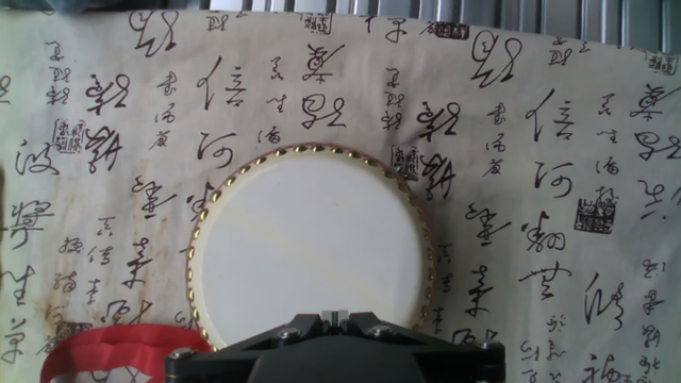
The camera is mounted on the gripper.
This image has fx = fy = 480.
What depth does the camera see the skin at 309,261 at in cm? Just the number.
30.0
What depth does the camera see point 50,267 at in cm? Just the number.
40.7
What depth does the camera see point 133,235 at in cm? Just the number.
41.2
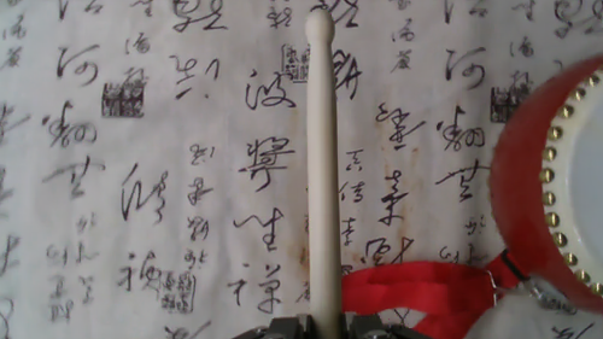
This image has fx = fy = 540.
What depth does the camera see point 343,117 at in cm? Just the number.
43.3
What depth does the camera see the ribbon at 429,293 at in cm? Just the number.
40.6
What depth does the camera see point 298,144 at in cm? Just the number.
43.3
